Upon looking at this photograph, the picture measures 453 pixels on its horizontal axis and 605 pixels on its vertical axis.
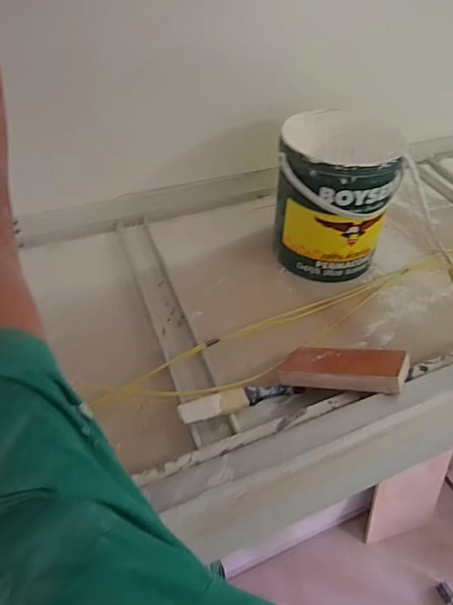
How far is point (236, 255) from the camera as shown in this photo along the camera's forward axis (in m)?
0.717

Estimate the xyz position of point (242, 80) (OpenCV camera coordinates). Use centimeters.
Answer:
(2.3, -33.5, 66.7)

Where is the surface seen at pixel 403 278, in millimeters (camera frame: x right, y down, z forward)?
(271, -37, 690)

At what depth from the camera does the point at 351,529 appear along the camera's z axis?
1.976 m

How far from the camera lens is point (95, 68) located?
2.013 feet

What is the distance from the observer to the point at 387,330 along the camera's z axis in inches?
24.39

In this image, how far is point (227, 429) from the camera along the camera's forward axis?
0.513 metres

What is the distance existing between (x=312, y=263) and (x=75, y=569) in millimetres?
521

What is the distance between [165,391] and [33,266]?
306 millimetres

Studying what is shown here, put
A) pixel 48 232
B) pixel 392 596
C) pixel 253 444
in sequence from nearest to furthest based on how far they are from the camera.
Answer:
pixel 253 444 → pixel 48 232 → pixel 392 596

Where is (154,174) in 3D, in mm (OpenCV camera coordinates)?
(-115, -205, 727)

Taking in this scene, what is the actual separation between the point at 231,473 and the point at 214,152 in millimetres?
501

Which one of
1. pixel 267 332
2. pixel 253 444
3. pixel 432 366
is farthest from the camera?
pixel 267 332

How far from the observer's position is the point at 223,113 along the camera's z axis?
2.282ft

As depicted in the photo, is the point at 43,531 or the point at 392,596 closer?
the point at 43,531

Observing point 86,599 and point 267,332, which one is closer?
point 86,599

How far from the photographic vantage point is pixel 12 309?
31.3 cm

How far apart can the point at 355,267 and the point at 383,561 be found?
5.752ft

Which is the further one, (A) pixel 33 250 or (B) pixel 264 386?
(A) pixel 33 250

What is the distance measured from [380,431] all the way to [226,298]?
285 mm

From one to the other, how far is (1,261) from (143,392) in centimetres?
27.5

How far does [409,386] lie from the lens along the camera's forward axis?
48.9 cm

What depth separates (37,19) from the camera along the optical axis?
0.542 m
